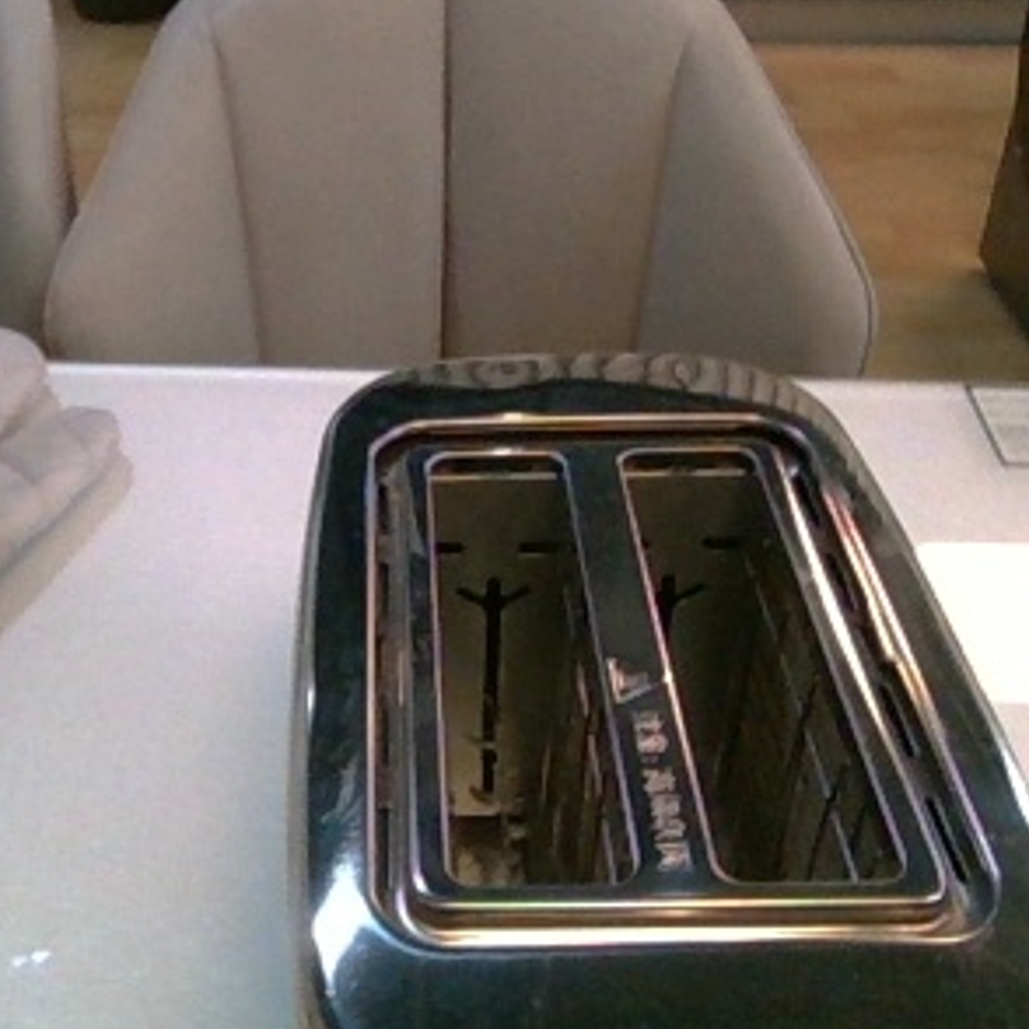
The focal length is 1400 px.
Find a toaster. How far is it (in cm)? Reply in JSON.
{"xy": [684, 915], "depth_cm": 26.2}
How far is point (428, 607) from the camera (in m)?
0.343
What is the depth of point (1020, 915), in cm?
26.1
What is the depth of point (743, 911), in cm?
26.2
